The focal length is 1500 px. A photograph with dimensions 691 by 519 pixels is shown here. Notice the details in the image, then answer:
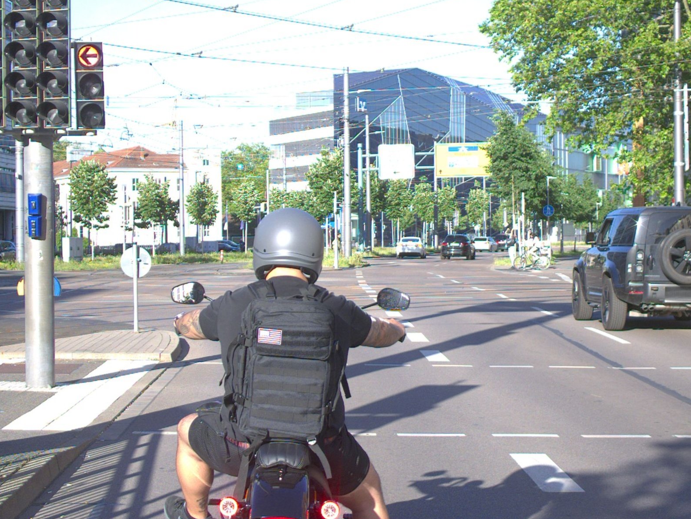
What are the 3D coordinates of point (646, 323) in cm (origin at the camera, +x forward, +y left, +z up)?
(2216, -444, -93)

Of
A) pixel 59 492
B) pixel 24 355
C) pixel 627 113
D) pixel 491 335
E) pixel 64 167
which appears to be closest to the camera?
pixel 59 492

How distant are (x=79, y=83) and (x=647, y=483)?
677 centimetres

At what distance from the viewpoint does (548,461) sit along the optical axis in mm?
10132

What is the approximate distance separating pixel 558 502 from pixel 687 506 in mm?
728

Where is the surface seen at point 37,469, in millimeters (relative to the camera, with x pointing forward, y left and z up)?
(8870, 1828, -1238)

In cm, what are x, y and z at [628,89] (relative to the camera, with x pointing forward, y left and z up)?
(6516, -1230, 734)

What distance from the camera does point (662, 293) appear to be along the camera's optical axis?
71.2 feet

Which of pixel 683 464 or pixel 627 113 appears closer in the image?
pixel 683 464

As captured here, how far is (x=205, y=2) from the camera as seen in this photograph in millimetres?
30809

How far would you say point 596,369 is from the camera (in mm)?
17121

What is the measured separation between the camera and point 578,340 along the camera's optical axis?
21.1 m

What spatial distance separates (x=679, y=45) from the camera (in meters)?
63.1

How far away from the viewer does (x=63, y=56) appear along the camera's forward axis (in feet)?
44.8

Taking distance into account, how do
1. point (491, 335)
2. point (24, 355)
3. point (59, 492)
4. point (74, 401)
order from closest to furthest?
point (59, 492) < point (74, 401) < point (24, 355) < point (491, 335)

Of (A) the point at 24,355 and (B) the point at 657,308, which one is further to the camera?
(B) the point at 657,308

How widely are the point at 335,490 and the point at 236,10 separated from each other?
2245 cm

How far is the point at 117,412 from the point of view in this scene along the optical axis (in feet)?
40.7

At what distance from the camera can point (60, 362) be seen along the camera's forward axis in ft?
46.0

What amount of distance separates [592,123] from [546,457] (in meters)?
59.1

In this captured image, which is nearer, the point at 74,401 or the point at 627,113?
the point at 74,401

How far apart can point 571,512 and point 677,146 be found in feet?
201

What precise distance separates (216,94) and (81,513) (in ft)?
114
